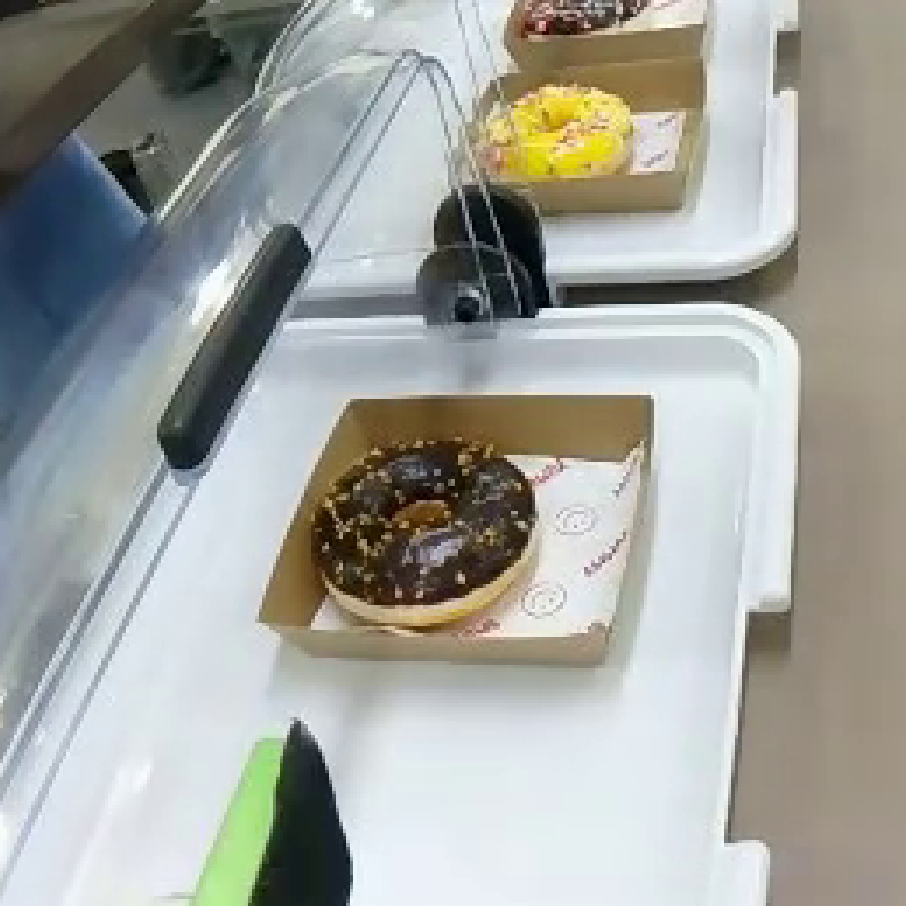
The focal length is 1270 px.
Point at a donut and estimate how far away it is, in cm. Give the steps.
Location: (428, 533)
Endpoints: (313, 533), (536, 533)
Span in the image = 536 − 313 = 223 px
Actual span ≈ 9.3 cm
Depth = focal length × actual span ÷ span in the image = 1270 × 9.3 ÷ 223 = 53.0 cm
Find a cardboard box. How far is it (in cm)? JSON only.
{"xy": [575, 428], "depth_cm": 55.3}
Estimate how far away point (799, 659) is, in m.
0.467
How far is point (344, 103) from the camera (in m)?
0.468
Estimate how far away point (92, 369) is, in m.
0.396
